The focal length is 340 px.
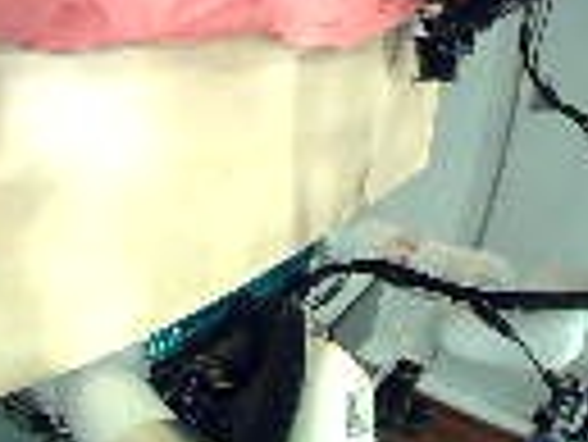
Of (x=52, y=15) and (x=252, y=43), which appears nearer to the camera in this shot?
(x=52, y=15)

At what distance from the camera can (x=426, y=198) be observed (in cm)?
137.8

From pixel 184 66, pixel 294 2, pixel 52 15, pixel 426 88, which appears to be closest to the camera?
pixel 52 15

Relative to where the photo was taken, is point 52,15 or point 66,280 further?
point 66,280

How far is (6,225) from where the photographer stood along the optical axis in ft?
0.63

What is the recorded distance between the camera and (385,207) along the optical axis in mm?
1516

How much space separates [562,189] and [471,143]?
37.2 cm

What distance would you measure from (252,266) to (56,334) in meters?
0.23

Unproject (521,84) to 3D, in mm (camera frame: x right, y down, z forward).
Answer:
(780, -400, 976)

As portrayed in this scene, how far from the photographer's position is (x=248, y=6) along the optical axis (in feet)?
0.77

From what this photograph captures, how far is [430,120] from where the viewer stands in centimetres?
77.7

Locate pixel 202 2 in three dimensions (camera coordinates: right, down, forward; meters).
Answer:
(-0.065, -0.151, 0.204)

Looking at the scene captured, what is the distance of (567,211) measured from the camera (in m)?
1.06

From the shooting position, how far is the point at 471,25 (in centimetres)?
36.5

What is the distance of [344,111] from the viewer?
0.45m

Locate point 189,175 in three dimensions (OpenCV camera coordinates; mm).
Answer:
(-91, -37, 295)

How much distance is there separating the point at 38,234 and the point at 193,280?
169 mm

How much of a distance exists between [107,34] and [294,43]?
196 mm

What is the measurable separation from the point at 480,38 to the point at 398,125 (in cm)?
71.1

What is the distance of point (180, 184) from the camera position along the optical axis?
0.29 meters

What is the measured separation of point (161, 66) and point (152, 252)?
163 mm

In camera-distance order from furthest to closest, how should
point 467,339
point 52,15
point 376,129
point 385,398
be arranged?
point 467,339 > point 376,129 > point 385,398 > point 52,15

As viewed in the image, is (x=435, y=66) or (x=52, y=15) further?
(x=435, y=66)
